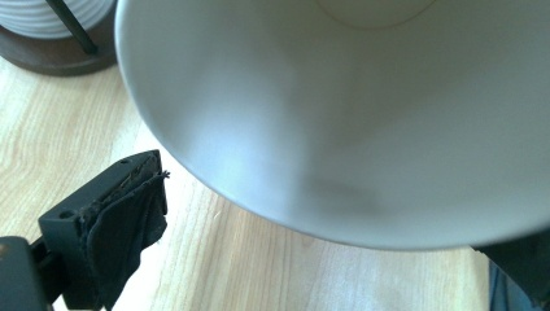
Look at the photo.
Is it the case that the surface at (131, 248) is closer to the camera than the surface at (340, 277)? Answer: yes
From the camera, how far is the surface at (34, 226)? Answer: 15.3 cm
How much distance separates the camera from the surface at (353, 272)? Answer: 17.3 cm
